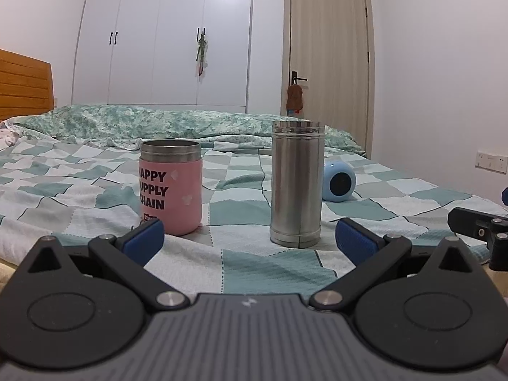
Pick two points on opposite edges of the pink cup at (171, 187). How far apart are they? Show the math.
True size ≈ 7.9 cm
Edge pixels: (139, 187), (202, 187)
Size in pixels = 202 - 139 = 63 px
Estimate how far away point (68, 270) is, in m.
0.061
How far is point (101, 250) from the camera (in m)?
0.080
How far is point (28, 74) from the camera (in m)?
1.416
